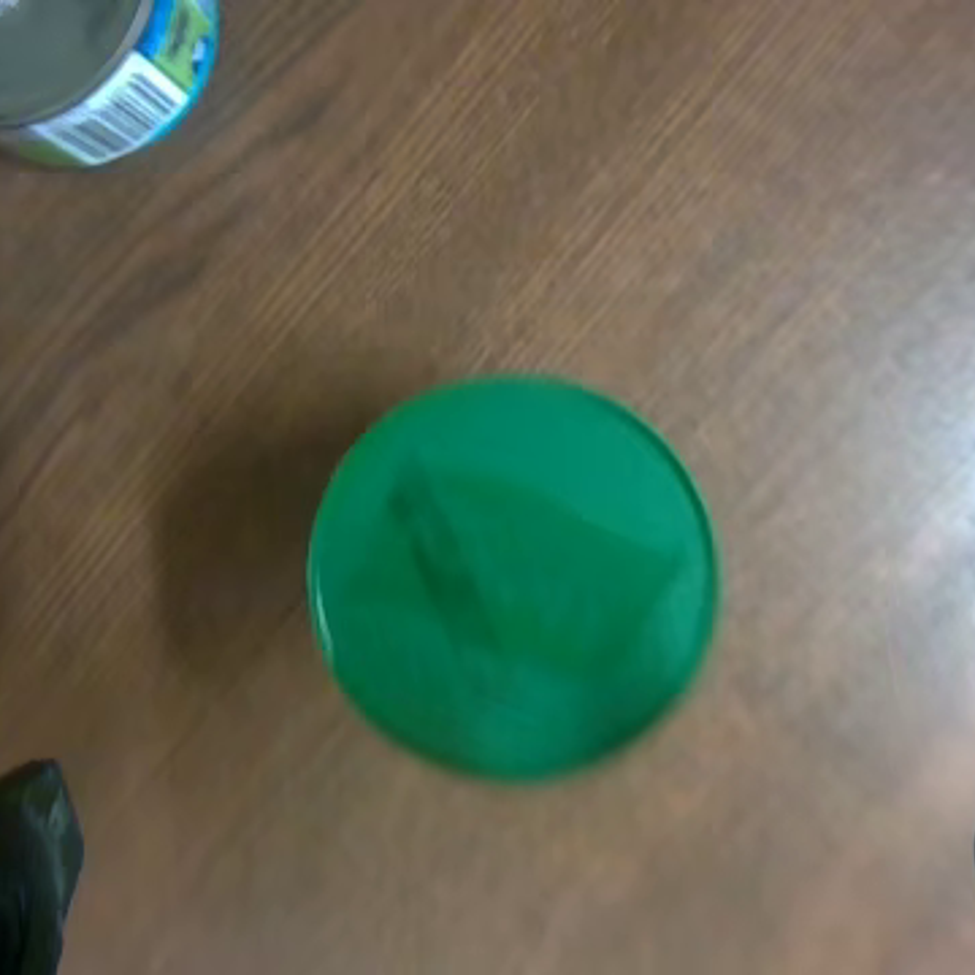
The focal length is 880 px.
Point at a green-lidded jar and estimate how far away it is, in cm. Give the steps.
Position in the image: (513, 540)
Edges: (310, 578), (716, 578)
Apparent size = 716 - 310 = 406 px
Real size ≈ 6.4 cm
Depth = focal length * real size / apparent size = 880 * 6.4 / 406 = 13.9 cm
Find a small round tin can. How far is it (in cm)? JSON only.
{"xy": [66, 77], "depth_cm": 19.6}
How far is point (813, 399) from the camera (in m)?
0.217
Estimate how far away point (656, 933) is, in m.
0.223
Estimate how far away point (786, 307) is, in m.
0.217
